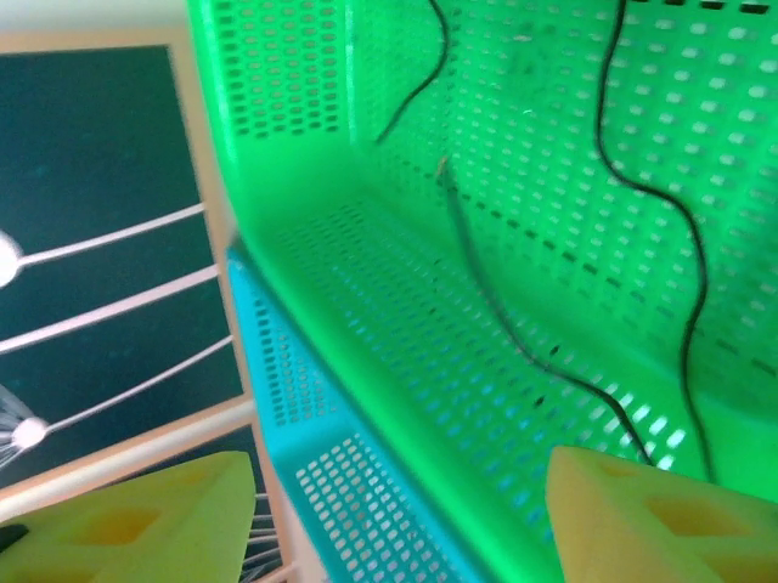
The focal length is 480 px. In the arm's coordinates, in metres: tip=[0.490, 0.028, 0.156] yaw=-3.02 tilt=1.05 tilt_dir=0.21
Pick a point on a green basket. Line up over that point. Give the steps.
Green basket: pixel (344, 221)
Spot straight below the gripper: (767, 290)
Offset right in the image ≈ -0.219 m
Offset up in the image ≈ -0.041 m, ignoring height (the point only appears above the landing spot because of the viewpoint)
Image right, in the arm's axes = (cos(yaw), sin(yaw)) = (cos(-3.02), sin(-3.02)) = (-0.993, -0.121)
Image up, in the arm's axes = (-sin(yaw), cos(yaw)) = (0.121, -0.993)
Move = offset right × image right + offset up × image up = -0.219 × (-0.993, -0.121) + (-0.041) × (0.121, -0.993) = (0.213, 0.067) m
Target = tip + move = (0.490, 0.028) + (0.213, 0.067) = (0.703, 0.095) m
Length of the move = √(0.213² + 0.067²) = 0.223 m
Lined up before moving (within 0.02 m)? 0.223 ≥ 0.02, so no
